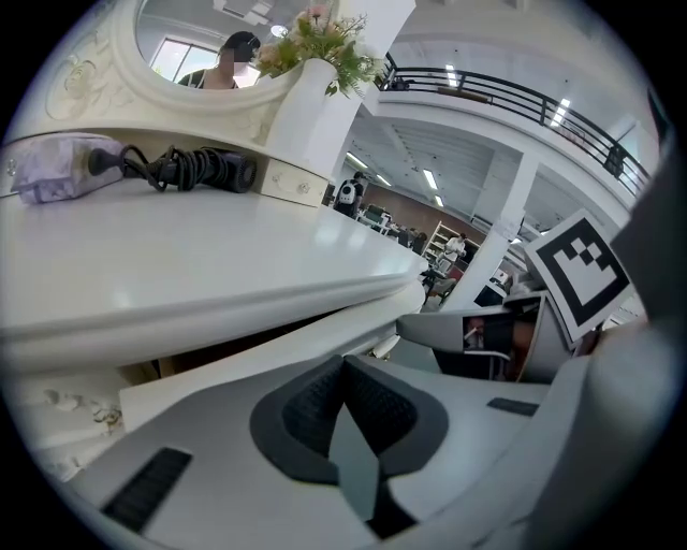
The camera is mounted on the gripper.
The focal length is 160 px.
1. I'd like to know which is nearer the camera: the point at <231, 276> or the point at <446, 190>. Tell me briefly.
The point at <231, 276>, I think.
2. Estimate depth: the point at <399, 143>. (in m) Tell me briefly.
Somewhere near 2.887 m.
3. Where along the depth axis is the point at <306, 312>, counting from the camera, in m? Answer in a sentence.
The camera is 0.099 m from the point at <306, 312>.
